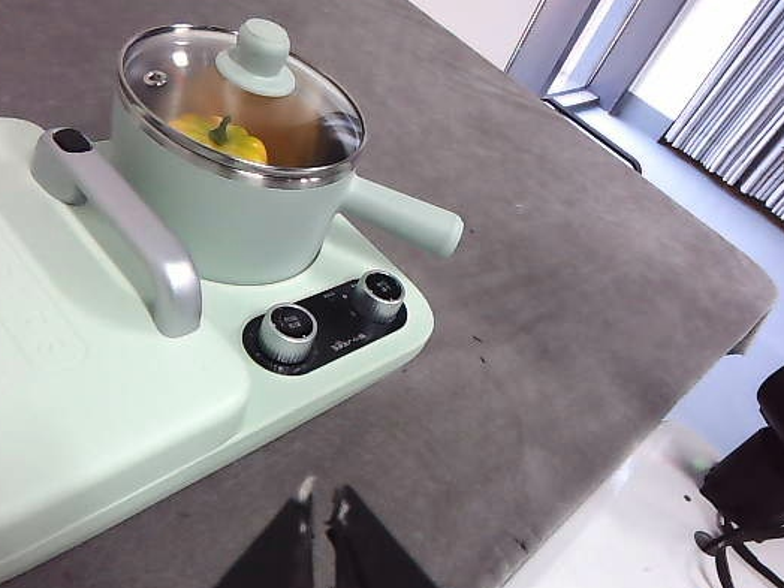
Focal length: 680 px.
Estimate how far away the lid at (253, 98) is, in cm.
41.1
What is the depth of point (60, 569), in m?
0.341
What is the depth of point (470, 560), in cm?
42.3
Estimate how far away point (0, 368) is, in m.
0.309
